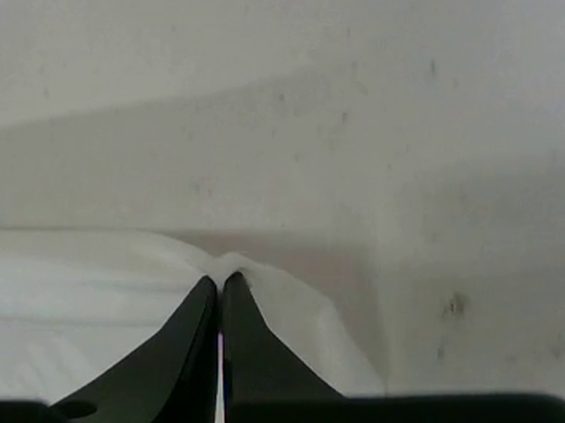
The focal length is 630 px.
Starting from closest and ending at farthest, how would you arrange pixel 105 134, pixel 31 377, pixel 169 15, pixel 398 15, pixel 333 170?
pixel 398 15, pixel 333 170, pixel 169 15, pixel 105 134, pixel 31 377

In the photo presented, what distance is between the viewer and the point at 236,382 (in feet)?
0.28

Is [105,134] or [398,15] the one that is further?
[105,134]

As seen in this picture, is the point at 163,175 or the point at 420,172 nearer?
the point at 420,172

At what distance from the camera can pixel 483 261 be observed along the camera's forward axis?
0.681ft

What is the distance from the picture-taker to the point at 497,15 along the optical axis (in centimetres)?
19.3

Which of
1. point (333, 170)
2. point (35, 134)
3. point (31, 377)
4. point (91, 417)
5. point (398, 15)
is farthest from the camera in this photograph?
point (31, 377)

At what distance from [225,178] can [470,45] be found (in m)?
0.11

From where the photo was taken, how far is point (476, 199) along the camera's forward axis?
205 mm

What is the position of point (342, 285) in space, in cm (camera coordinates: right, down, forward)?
(2.2, 2.8, 23.6)

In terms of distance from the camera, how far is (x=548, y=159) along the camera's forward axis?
7.57 inches

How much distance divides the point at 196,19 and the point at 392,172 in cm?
10.2

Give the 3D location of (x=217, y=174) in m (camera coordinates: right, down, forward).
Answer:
(-0.027, -0.015, 0.258)

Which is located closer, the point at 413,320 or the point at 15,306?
the point at 413,320

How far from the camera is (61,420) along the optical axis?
3.7cm

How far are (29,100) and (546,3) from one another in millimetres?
245

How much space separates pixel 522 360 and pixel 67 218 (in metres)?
0.22

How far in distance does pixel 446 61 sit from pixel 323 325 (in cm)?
10.5

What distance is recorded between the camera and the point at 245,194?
253mm

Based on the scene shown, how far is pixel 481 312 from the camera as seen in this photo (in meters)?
0.21

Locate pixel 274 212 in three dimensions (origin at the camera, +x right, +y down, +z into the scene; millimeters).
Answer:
(-3, 0, 247)

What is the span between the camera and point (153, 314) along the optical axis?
272 millimetres

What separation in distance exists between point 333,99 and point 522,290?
0.09m
